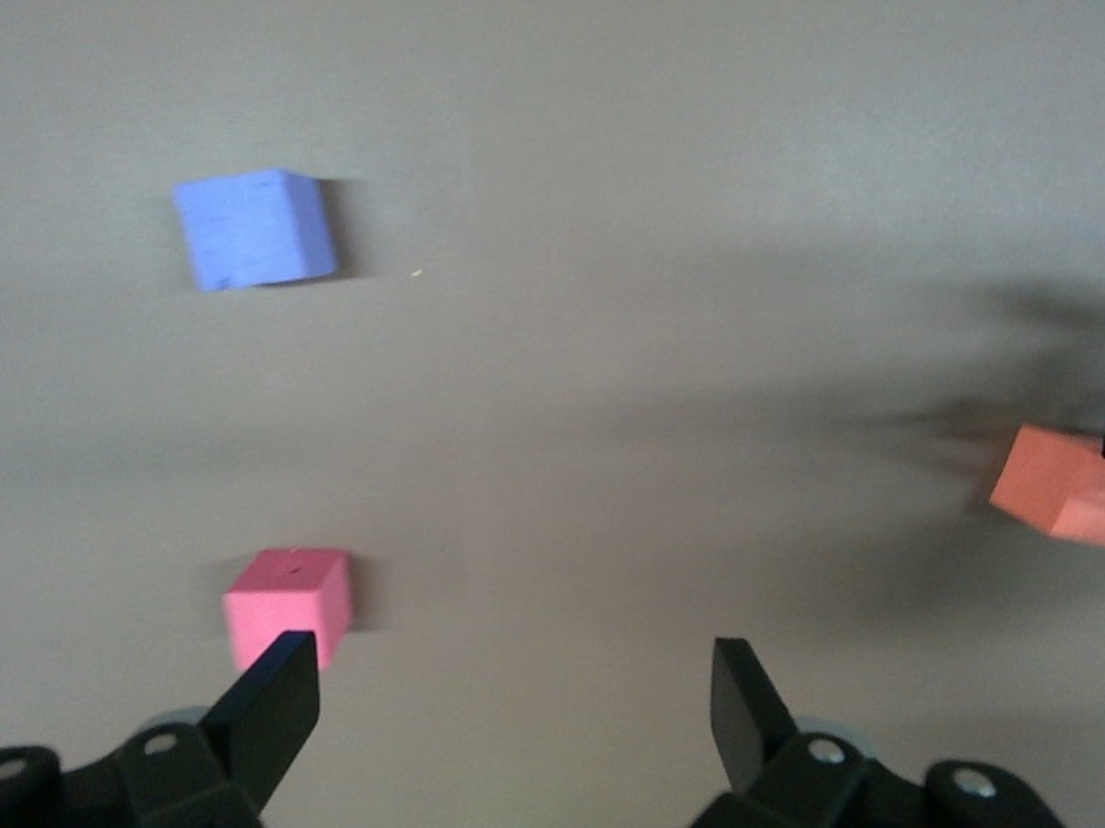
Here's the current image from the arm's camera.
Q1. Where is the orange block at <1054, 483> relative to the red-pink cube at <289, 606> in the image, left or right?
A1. right

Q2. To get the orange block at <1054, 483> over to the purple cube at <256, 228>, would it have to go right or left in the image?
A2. left

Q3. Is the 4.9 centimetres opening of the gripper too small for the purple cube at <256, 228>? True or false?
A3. true

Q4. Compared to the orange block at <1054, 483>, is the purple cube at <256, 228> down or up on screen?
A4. up

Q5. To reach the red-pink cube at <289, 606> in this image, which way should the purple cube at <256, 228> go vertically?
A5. down

